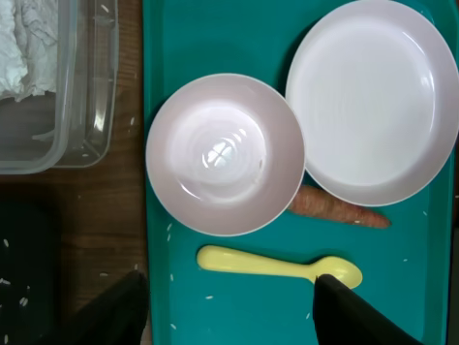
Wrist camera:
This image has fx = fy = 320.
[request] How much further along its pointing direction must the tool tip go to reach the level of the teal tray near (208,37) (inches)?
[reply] 8.7
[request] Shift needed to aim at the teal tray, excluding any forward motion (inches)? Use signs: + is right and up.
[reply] (-0.8, 2.4)
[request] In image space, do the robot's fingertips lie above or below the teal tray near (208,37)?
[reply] below
